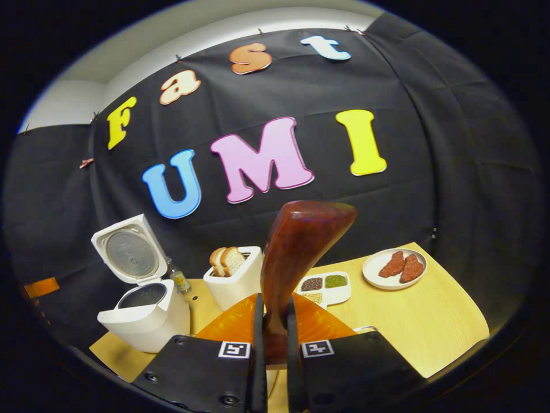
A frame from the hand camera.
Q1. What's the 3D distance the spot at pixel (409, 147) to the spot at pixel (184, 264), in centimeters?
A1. 124.3 centimeters

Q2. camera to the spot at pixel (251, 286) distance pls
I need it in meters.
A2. 0.473 meters

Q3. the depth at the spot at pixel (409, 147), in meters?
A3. 0.594 meters

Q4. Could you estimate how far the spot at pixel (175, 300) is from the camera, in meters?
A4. 0.418 meters

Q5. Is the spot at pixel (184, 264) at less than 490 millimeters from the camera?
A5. No

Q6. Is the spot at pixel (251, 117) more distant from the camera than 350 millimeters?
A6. Yes

